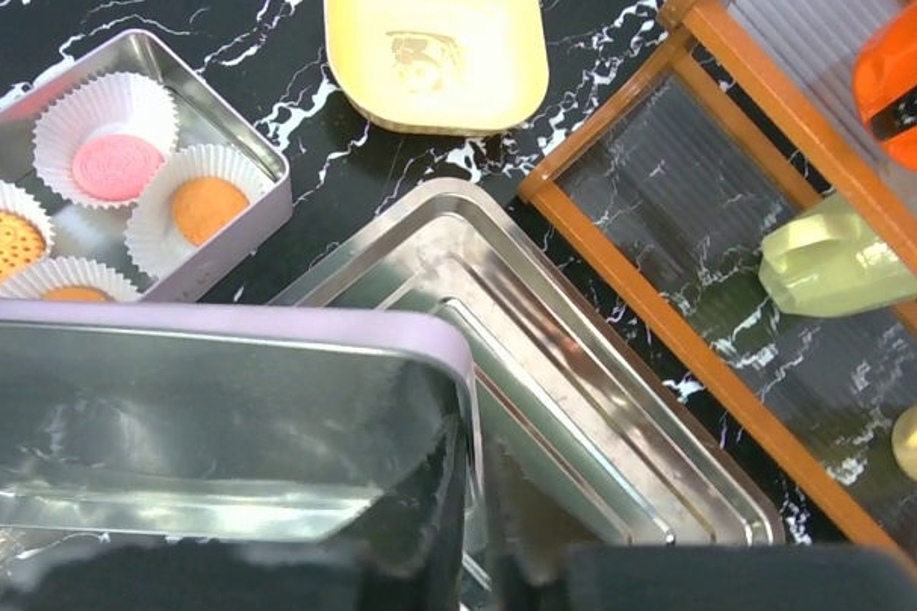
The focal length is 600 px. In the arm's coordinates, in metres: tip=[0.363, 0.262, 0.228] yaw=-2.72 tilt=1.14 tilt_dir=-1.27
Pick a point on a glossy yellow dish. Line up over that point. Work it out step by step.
Glossy yellow dish: pixel (424, 65)
Going straight down, the gripper lands at: (385, 487)
Offset right in the image ≈ 0.015 m
Offset up in the image ≈ 0.286 m
Image right, in the arm's axes = (cos(yaw), sin(yaw)) = (cos(-2.72), sin(-2.72)) = (-0.912, -0.409)
Image up, in the arm's axes = (-sin(yaw), cos(yaw)) = (0.409, -0.912)
Move = offset right × image right + offset up × image up = 0.015 × (-0.912, -0.409) + 0.286 × (0.409, -0.912) = (0.103, -0.267) m
Target = tip + move = (0.363, 0.262) + (0.103, -0.267) = (0.466, -0.005) m
Length of the move = √(0.103² + (-0.267)²) = 0.286 m
Lined up before the move (within 0.02 m)? 0.286 ≥ 0.02, so no
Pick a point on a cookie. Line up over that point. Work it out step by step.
Cookie: pixel (115, 165)
Going straight down, the gripper lands at: (385, 487)
Offset right in the image ≈ -0.159 m
Offset up in the image ≈ 0.174 m
Image right, in the arm's axes = (cos(yaw), sin(yaw)) = (cos(-2.72), sin(-2.72)) = (-0.912, -0.409)
Image up, in the arm's axes = (-sin(yaw), cos(yaw)) = (0.409, -0.912)
Move = offset right × image right + offset up × image up = -0.159 × (-0.912, -0.409) + 0.174 × (0.409, -0.912) = (0.216, -0.094) m
Target = tip + move = (0.363, 0.262) + (0.216, -0.094) = (0.579, 0.168) m
Length of the move = √(0.216² + (-0.094)²) = 0.236 m
Lined up before the move (within 0.02 m)? 0.236 ≥ 0.02, so no
